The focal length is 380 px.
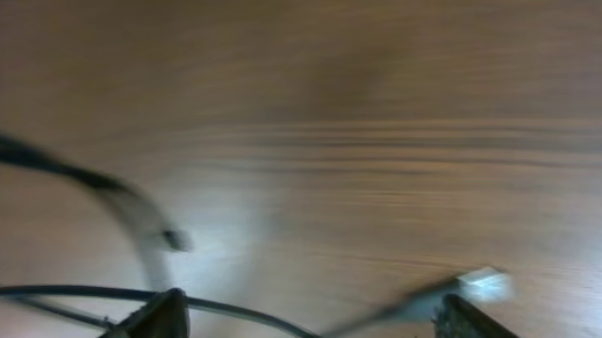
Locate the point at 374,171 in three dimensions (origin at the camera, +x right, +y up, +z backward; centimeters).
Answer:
(5.1, -0.2, -25.9)

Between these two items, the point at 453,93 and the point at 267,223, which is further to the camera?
the point at 267,223

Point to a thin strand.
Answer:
[238, 310]

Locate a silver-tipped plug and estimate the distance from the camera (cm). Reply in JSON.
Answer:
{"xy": [482, 278], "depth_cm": 24.8}

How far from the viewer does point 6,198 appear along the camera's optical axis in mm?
472

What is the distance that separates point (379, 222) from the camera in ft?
0.881

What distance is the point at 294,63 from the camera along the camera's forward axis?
260 mm

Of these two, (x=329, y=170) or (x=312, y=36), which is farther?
(x=329, y=170)

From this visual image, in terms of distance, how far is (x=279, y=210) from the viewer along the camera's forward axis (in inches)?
11.94

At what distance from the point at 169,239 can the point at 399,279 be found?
0.222 meters

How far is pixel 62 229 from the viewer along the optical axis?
1.451ft

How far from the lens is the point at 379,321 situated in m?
0.294

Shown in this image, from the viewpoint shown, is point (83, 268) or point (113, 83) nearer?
point (113, 83)

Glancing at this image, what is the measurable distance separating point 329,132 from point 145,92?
0.168 meters

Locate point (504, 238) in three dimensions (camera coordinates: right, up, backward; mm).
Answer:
(130, -45, -234)

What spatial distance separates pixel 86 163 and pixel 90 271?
14.0cm

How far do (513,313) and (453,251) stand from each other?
0.057 m

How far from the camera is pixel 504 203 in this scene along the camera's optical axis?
228 millimetres

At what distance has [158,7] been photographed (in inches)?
11.56
